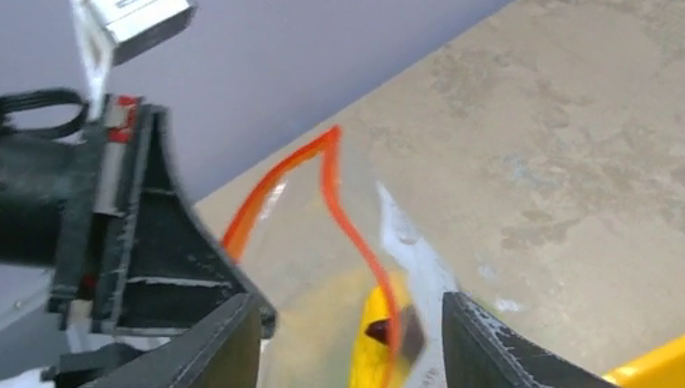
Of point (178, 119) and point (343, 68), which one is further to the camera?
point (343, 68)

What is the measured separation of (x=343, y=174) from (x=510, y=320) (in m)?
0.28

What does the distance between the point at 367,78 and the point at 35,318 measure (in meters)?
0.46

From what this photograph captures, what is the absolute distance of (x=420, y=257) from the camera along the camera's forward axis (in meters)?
0.31

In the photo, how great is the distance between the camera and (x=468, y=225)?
58.6 centimetres

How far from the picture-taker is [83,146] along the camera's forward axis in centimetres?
25.0

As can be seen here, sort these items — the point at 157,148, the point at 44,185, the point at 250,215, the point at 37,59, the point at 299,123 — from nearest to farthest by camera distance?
the point at 44,185 < the point at 157,148 < the point at 250,215 < the point at 37,59 < the point at 299,123

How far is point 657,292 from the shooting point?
49.1cm

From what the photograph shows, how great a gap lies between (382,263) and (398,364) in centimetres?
4.8

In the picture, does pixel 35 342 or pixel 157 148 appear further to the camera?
pixel 35 342

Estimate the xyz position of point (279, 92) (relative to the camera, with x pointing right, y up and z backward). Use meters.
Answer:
(-0.073, 0.120, -0.716)

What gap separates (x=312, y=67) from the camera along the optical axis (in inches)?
28.28

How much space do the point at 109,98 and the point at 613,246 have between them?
1.441 feet

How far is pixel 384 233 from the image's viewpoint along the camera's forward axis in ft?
1.00

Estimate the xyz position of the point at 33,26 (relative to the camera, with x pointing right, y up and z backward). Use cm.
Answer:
(-27.8, 15.1, -54.4)

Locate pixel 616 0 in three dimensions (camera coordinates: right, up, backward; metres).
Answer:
(0.340, 0.239, -0.731)

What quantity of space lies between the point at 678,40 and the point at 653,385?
0.42 meters

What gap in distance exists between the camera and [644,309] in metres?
0.49

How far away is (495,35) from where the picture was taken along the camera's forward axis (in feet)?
2.47

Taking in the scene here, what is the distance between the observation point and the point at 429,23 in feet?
2.52

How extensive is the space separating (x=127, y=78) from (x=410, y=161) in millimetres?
305

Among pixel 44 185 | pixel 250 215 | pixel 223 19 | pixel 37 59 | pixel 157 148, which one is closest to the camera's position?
pixel 44 185

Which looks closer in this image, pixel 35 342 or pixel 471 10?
pixel 35 342
